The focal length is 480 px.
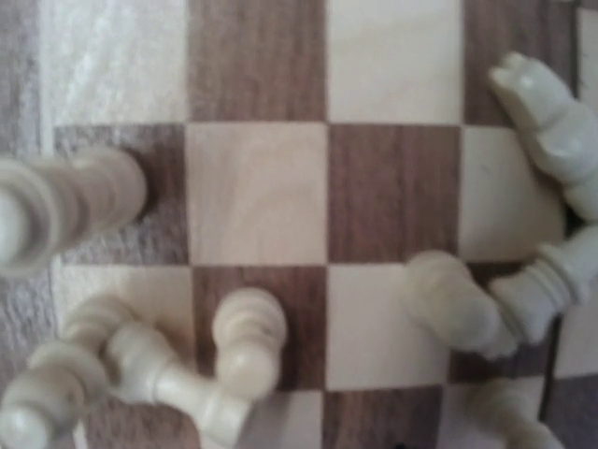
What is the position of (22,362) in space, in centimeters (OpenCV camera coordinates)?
(-6.7, 3.4, 10.5)

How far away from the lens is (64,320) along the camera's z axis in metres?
0.100

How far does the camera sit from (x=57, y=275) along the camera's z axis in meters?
0.102

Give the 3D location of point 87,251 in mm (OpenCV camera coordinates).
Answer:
(-46, 6, 101)

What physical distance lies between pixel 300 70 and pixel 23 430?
0.273ft

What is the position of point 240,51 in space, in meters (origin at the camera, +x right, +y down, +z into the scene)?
(-0.011, -0.036, 0.096)

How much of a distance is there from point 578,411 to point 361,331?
0.069 m

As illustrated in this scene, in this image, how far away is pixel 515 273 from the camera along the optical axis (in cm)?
10.7

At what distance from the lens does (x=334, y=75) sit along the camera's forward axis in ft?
0.319

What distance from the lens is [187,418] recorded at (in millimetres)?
109

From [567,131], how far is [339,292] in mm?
59

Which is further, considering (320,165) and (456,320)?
(320,165)

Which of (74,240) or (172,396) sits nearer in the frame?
(74,240)

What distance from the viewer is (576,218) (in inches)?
4.14

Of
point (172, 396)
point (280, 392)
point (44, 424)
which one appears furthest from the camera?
point (280, 392)

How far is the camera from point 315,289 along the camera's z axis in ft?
0.344

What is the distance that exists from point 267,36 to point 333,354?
7.1 centimetres

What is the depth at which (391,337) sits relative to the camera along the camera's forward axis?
0.353 ft

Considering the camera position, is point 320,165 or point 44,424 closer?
point 44,424

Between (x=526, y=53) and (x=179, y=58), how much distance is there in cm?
7.7

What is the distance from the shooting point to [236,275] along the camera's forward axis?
0.103 metres

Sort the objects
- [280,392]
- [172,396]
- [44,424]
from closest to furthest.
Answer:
[44,424]
[172,396]
[280,392]

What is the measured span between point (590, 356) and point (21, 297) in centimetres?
14.4
